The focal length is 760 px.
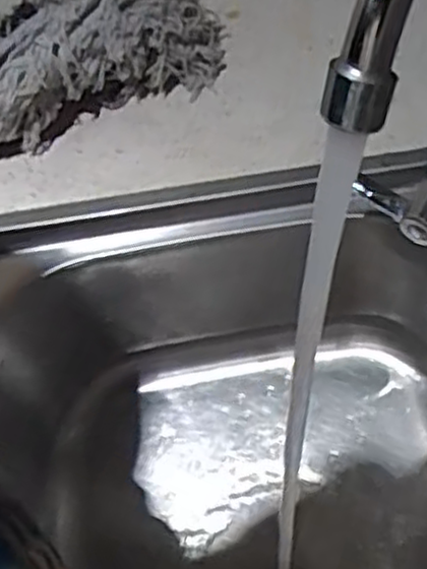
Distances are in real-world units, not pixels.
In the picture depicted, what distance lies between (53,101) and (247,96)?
14.7 cm

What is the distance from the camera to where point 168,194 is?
56.1 centimetres

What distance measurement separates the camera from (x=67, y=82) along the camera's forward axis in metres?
0.58

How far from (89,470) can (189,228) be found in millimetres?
225

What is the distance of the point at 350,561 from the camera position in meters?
0.59

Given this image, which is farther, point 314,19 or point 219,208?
point 314,19

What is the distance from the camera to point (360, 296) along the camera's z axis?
0.62 metres

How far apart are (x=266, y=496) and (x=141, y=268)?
0.22m

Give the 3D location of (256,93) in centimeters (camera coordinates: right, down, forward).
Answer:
(3.5, -15.2, 61.0)

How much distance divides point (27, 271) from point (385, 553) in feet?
1.13

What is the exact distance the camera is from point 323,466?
0.63 meters

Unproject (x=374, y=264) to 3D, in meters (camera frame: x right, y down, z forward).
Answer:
(0.126, -0.015, 0.584)

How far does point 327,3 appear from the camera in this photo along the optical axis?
641 mm

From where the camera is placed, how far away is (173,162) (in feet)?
1.91

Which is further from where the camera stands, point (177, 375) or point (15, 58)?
point (177, 375)

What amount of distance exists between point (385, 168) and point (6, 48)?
281 millimetres

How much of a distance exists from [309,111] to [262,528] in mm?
336

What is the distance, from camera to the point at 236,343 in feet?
2.16

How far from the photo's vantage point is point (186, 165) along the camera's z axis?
57.9 cm

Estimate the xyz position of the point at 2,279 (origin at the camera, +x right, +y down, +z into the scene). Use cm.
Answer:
(-14.4, -0.3, 55.3)

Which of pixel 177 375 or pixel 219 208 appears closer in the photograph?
pixel 219 208
